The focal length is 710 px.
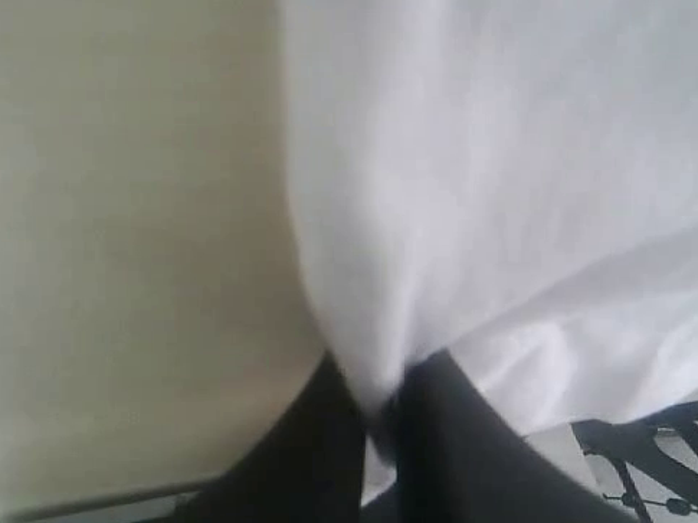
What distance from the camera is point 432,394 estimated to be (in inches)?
4.13

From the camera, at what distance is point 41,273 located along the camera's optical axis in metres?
0.090

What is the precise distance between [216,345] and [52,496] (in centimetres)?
6.2

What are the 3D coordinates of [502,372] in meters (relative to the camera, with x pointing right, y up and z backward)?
(0.033, -0.024, -0.151)

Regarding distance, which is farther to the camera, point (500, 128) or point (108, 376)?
point (108, 376)

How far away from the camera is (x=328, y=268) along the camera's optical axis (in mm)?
101

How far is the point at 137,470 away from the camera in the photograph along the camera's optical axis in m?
0.150

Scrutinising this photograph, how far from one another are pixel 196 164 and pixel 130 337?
3.7 centimetres

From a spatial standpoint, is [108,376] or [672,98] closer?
[672,98]

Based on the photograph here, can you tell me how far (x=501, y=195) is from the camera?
0.101m

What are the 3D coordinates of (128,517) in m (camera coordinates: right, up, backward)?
(-0.049, -0.057, -0.162)

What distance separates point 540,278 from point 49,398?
0.083 meters

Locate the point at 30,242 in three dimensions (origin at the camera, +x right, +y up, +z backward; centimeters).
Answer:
(-3.7, 0.2, -8.5)

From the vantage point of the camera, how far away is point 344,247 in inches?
3.84

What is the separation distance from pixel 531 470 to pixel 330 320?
0.133 feet

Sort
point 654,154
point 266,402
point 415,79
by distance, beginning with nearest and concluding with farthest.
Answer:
point 415,79 → point 654,154 → point 266,402

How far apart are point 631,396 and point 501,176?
10.7 cm

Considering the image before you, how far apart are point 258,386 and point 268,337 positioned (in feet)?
0.058

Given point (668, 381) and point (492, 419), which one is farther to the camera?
point (668, 381)

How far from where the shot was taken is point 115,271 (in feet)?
0.306

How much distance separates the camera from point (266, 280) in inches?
4.05

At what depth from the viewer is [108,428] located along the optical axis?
130mm

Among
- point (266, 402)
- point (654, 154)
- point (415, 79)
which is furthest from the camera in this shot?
point (266, 402)
